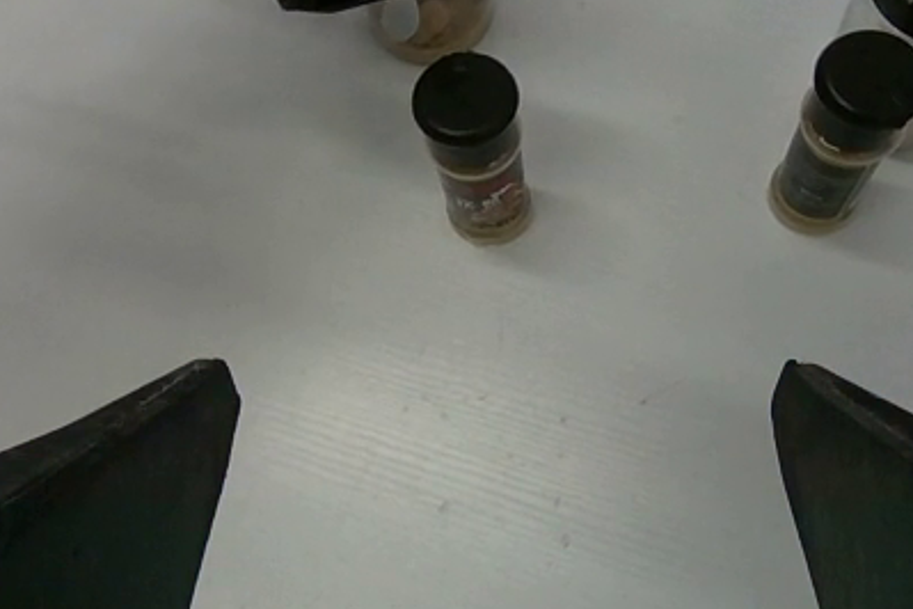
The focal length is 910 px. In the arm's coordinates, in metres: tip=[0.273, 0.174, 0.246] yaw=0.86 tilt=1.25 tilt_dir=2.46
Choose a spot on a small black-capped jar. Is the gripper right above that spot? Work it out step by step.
Small black-capped jar: pixel (868, 90)
Where the gripper would land: (555, 528)
Error right in the image ≈ 0.120 m
Error up in the image ≈ 0.140 m
Image right, in the arm's axes = (cos(yaw), sin(yaw)) = (cos(0.86), sin(0.86)) = (0.652, 0.758)
Image up, in the arm's axes = (-sin(yaw), cos(yaw)) = (-0.758, 0.652)
Move = error right · image right + error up · image up = 0.120 · (0.652, 0.758) + 0.140 · (-0.758, 0.652) = (-0.028, 0.182) m
Goal = tip + move = (0.273, 0.174) + (-0.028, 0.182) = (0.245, 0.356) m
Distance to move = √((-0.028)² + 0.182²) = 0.184 m
Lined up (within 0.02 m)? 0.184 ≥ 0.02, so no
